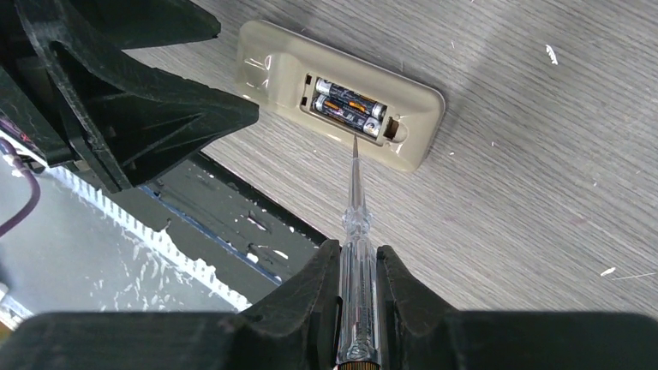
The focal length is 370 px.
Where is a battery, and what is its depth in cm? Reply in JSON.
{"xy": [372, 107], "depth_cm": 20.4}
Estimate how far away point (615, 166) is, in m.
0.186
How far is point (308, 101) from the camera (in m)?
0.217
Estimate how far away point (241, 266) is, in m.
0.333
